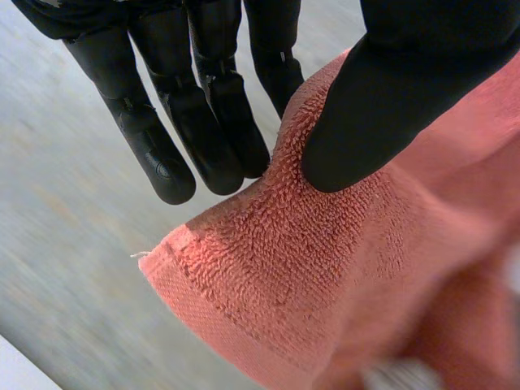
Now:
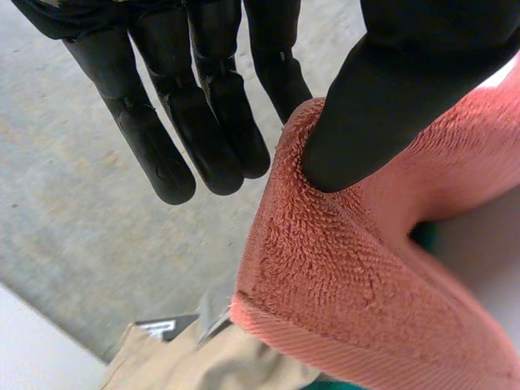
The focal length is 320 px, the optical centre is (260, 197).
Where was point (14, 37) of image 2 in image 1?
[70, 117]
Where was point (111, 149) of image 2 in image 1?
[165, 219]
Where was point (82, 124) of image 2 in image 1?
[135, 195]
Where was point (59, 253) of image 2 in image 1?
[114, 342]
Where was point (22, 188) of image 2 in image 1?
[76, 269]
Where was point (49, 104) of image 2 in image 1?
[101, 178]
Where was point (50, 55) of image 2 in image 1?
[103, 129]
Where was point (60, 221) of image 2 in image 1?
[115, 304]
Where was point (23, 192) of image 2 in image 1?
[78, 275]
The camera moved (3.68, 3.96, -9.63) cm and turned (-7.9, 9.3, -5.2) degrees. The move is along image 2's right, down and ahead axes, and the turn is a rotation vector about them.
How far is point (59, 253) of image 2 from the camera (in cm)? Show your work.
Same point in image 1: (114, 342)
Lens distortion: small
Without the rotation = (114, 342) rotated by (7.9, -9.3, 5.2) degrees = (44, 286)
Disparity in y = 286 - 253 = 33 px
Pixels from centre = 286 - 197 = 89 px
Depth = (focal length * move down - pixels from centre * move ahead) / disparity = (320 * 3.96 - 89 * (-9.63)) / 33 = (1267.2 - (-857.07)) / 33 = 2124.27 / 33 = 64.4 cm
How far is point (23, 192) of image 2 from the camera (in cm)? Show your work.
Same point in image 1: (78, 275)
Lens distortion: small
Without the rotation = (78, 275) rotated by (7.9, -9.3, 5.2) degrees = (2, 215)
Disparity in y = 215 - 192 = 23 px
Pixels from centre = 215 - 197 = 18 px
Depth = (focal length * move down - pixels from centre * move ahead) / disparity = (320 * 3.96 - 18 * (-9.63)) / 23 = (1267.2 - (-173.34)) / 23 = 1440.54 / 23 = 62.6 cm
